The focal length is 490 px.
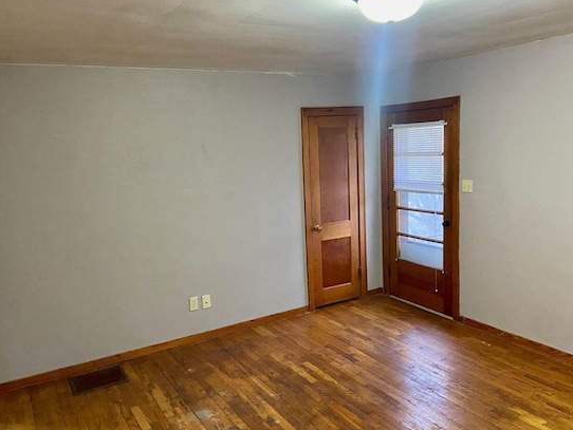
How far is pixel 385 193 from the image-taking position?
5.08 m

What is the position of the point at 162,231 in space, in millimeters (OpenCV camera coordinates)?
(-1028, 142, 4065)

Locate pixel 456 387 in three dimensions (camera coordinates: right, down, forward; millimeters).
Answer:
(1158, 1175, 3249)

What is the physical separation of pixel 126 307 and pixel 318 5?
9.30 feet

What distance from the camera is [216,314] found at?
4393mm

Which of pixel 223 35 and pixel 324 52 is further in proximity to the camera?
pixel 324 52

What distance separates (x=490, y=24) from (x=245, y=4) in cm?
151

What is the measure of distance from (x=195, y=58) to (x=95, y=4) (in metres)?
1.48

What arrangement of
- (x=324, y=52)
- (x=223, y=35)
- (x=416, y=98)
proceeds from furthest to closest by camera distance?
(x=416, y=98) > (x=324, y=52) > (x=223, y=35)

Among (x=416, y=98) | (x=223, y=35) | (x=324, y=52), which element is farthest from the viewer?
(x=416, y=98)

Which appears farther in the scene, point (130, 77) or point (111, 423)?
point (130, 77)

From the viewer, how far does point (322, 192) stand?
482 centimetres

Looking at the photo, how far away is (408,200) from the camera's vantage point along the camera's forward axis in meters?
4.83

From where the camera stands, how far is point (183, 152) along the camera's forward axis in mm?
4100

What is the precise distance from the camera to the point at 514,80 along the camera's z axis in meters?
3.70

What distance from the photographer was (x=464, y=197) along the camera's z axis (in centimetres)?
422

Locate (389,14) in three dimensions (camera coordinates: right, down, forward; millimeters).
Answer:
(451, -876, 2130)

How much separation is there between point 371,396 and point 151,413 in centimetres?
145

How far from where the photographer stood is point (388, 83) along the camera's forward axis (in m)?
4.89

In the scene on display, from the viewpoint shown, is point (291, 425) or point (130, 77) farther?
point (130, 77)

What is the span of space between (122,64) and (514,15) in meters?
2.70

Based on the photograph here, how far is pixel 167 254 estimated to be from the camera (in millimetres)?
4106

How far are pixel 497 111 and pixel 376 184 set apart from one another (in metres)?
1.55
